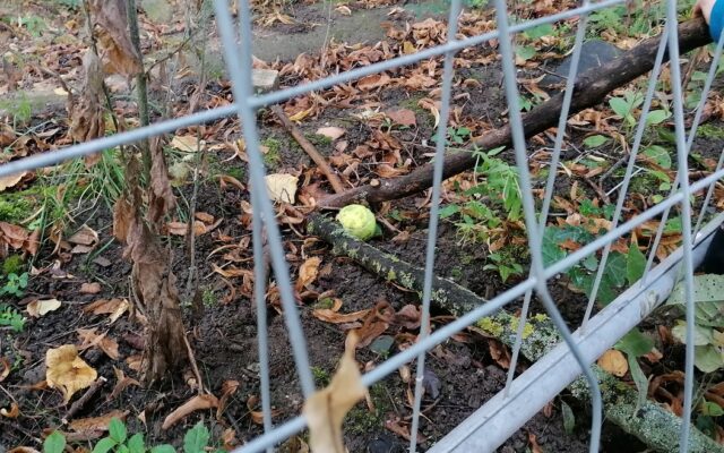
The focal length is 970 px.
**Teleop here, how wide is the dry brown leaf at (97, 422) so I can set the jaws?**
2.7cm

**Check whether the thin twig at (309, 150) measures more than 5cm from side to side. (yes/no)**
No

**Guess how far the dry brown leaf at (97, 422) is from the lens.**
152.4cm

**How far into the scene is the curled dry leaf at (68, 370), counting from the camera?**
158.1cm

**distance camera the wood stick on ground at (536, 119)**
193.3cm

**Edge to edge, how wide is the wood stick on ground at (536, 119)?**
4.4cm

